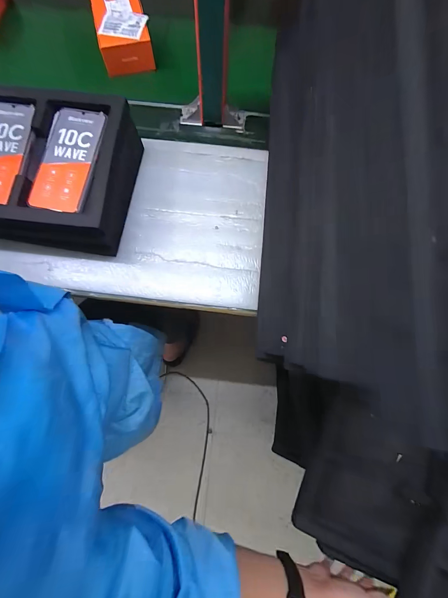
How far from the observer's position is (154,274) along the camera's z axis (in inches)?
18.03

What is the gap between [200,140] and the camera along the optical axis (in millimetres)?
509

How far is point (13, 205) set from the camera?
38.2 centimetres

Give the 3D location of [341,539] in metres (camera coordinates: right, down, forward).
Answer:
(0.200, 0.412, 0.488)

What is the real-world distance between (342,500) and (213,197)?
595mm

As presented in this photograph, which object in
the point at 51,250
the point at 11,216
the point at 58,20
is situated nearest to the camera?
the point at 11,216

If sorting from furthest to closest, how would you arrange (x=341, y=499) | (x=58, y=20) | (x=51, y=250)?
(x=58, y=20) → (x=341, y=499) → (x=51, y=250)

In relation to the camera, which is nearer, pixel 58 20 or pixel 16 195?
pixel 16 195

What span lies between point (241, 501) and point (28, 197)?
3.644ft

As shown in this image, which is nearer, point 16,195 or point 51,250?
point 16,195

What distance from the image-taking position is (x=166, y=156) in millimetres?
502

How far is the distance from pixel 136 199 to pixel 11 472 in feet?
1.392

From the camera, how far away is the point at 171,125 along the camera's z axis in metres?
0.517

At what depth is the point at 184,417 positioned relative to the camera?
3.448 ft

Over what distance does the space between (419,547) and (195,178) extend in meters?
0.741

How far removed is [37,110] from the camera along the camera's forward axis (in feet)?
1.364

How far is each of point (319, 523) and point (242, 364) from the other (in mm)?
628

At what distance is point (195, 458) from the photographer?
3.165ft

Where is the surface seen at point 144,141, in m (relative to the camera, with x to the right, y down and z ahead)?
(-0.151, -0.301, 0.505)

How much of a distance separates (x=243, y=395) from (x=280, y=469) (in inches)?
11.26

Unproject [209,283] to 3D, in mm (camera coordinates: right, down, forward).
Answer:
(-25, -28, 461)

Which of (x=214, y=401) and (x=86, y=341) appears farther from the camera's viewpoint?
(x=214, y=401)

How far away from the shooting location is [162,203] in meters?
0.484
